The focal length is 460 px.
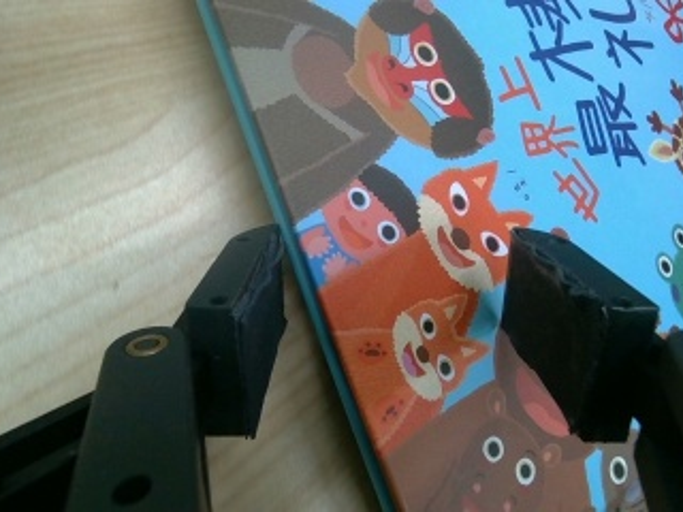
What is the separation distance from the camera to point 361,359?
0.309ft

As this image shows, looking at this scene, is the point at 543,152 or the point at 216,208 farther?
the point at 543,152

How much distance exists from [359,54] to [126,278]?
0.07 m

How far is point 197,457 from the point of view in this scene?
0.159 feet

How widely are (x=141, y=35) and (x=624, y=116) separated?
6.19 inches

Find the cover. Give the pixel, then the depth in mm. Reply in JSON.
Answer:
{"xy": [536, 139], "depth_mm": 137}

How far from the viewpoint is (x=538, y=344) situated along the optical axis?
0.09 m

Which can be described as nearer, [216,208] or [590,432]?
[590,432]

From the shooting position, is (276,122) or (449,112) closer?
(276,122)

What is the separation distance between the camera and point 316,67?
10.5 centimetres

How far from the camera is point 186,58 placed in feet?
0.38

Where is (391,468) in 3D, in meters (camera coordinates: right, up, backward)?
(0.010, -0.042, -0.091)

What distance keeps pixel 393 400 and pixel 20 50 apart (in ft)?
0.36

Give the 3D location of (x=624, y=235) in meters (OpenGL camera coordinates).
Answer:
(0.091, 0.007, -0.146)

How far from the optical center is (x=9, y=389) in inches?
3.43

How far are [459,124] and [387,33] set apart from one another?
3.0cm

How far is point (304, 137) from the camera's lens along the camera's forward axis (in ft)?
0.33

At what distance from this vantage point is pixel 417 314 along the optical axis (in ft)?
0.33
